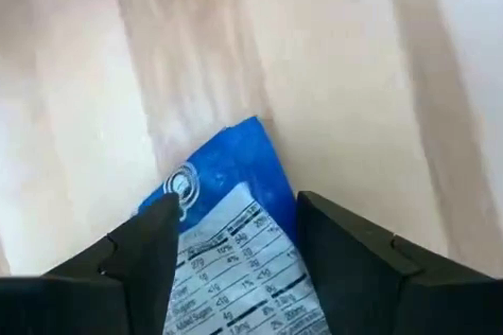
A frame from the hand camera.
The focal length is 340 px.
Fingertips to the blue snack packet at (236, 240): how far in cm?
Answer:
about 1 centimetre
